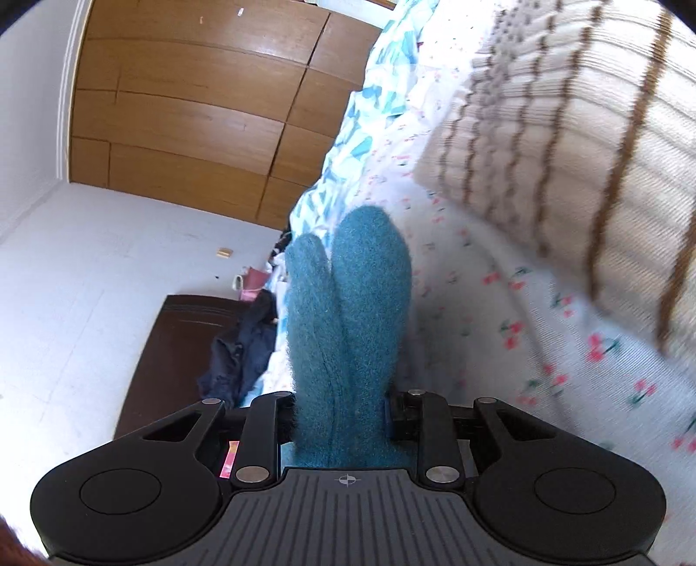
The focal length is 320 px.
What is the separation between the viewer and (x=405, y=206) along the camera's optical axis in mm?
288

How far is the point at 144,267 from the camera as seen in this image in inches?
66.33

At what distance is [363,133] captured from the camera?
1.831 ft

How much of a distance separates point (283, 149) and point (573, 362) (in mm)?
2220

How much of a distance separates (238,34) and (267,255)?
154.5cm

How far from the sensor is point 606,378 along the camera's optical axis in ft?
0.29

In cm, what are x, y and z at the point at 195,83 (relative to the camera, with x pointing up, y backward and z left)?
(140.7, -158.6, 98.5)

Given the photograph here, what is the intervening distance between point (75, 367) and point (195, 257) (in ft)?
3.44

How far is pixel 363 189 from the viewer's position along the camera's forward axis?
1.300 feet

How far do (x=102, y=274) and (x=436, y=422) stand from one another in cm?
205.6

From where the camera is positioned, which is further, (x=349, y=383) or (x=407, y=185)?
(x=407, y=185)

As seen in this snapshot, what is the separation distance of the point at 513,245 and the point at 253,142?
218.5 cm

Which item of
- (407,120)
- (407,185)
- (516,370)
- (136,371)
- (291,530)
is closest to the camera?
(291,530)

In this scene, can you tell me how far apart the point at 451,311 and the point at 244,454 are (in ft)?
0.54

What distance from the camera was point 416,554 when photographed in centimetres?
3.7

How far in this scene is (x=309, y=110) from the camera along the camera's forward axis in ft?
5.95

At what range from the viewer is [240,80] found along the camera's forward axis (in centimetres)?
162.2

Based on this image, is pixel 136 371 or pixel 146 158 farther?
pixel 146 158

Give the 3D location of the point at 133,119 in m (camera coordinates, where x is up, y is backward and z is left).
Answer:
(1.286, -1.670, 1.525)

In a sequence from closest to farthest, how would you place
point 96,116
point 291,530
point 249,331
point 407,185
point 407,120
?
point 291,530 < point 407,185 < point 407,120 < point 249,331 < point 96,116

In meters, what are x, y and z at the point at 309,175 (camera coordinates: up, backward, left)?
(0.872, -2.141, 0.272)

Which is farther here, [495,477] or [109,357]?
[109,357]

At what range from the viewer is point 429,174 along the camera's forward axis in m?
0.22
